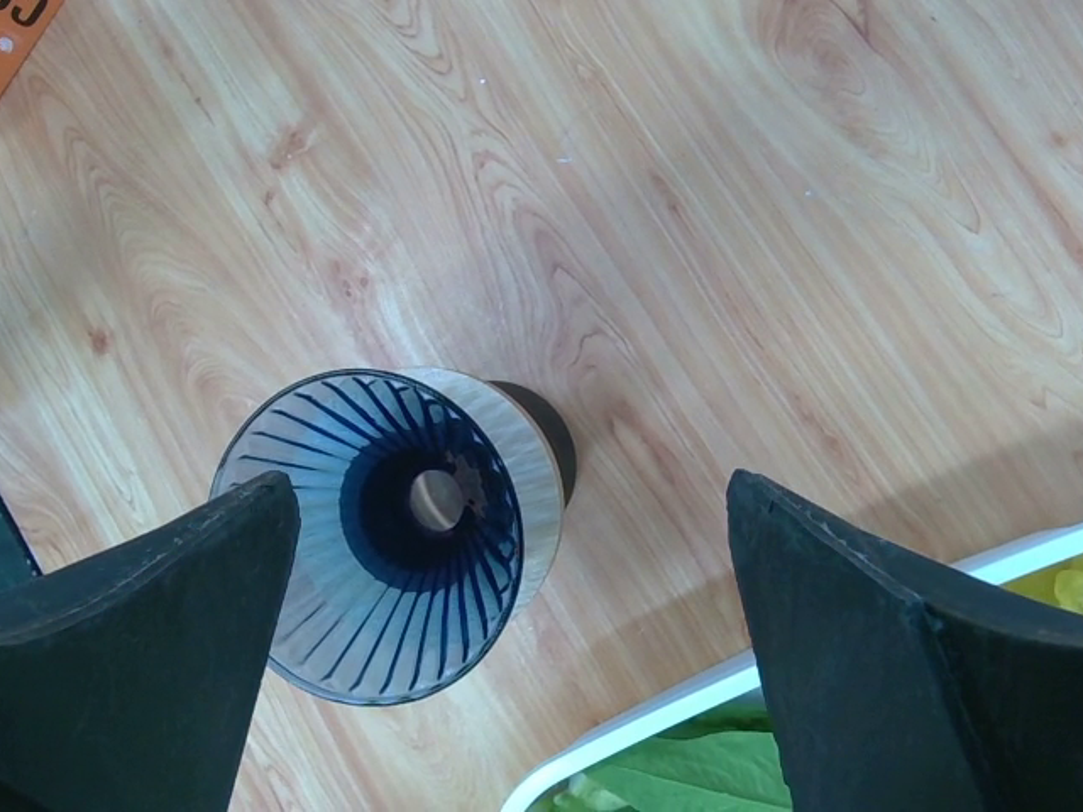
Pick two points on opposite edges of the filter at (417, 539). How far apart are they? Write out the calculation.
Actual size ≈ 9.0 cm
Edge pixels: (358, 370), (463, 672)
Size in the image = √((463 - 358)² + (672 - 370)²) = 320 px
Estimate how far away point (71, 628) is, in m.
0.07
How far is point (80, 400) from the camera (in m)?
0.45
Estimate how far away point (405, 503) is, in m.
0.28
